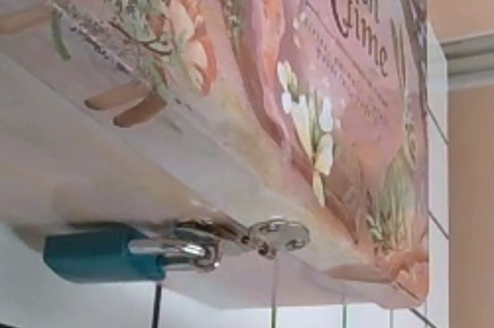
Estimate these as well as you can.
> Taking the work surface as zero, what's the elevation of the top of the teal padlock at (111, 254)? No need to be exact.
~2 in.
